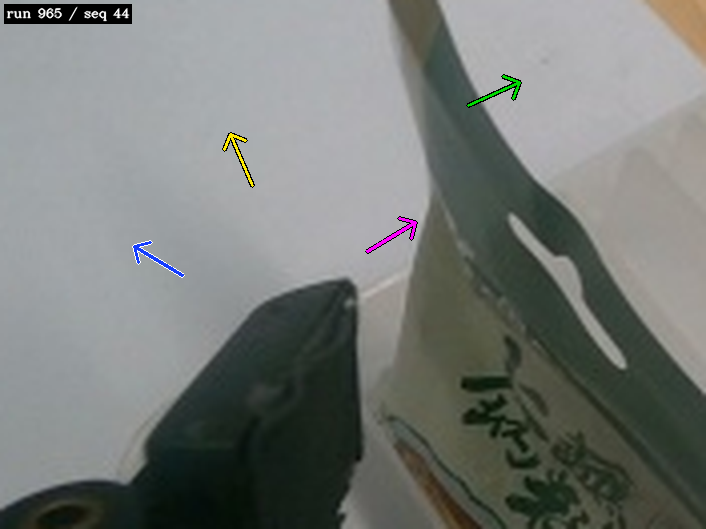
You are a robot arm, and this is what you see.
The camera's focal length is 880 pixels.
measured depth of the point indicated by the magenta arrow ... 305 mm
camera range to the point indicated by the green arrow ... 329 mm
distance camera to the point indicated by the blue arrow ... 308 mm
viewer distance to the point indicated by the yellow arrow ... 326 mm
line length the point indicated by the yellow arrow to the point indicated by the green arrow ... 107 mm
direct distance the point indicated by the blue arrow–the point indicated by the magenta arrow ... 92 mm
